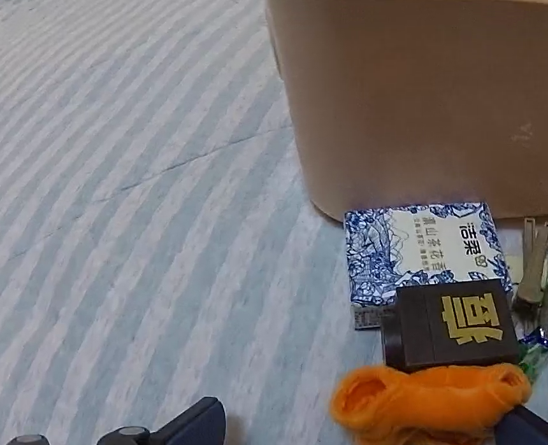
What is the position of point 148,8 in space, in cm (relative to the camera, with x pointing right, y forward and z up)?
(-13.9, 45.4, 22.5)

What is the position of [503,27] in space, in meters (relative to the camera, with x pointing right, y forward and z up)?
(0.071, 0.133, 0.067)

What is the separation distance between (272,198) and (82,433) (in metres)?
0.14

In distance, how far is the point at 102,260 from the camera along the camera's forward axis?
22.5 cm

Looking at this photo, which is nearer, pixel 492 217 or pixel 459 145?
pixel 459 145

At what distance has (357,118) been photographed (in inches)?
6.67

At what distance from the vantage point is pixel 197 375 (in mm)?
177

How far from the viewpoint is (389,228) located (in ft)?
0.62

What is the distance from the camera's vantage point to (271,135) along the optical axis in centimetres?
27.4

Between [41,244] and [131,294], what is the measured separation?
75 mm

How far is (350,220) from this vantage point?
0.20 meters

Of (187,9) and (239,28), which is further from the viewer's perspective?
(187,9)

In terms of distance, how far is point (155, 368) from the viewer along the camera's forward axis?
0.18m

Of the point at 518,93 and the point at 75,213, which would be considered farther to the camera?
the point at 75,213

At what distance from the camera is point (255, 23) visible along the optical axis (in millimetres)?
386

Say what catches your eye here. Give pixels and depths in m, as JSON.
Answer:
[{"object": "orange cloth", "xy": [424, 401], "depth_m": 0.128}, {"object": "blue-white box", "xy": [424, 252], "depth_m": 0.178}, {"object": "gold character", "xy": [455, 323], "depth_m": 0.148}, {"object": "tan bin", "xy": [519, 106], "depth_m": 0.157}]

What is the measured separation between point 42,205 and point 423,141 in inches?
8.49

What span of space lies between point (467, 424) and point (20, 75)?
0.46m
